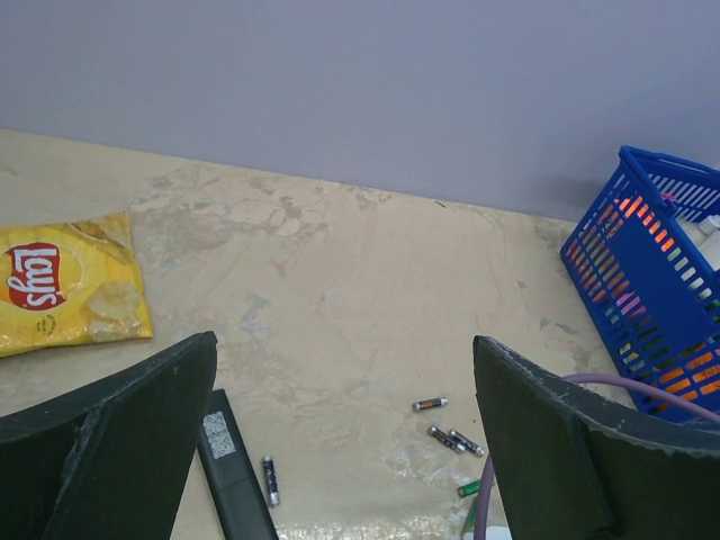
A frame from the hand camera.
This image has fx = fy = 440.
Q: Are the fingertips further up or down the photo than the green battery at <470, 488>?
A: Up
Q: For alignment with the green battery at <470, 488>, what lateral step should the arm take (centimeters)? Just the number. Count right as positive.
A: 11.6
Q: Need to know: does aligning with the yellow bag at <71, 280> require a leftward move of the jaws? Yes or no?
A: Yes
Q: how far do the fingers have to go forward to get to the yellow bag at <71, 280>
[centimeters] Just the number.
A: 20.7
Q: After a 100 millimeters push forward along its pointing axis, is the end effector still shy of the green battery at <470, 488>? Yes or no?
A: No
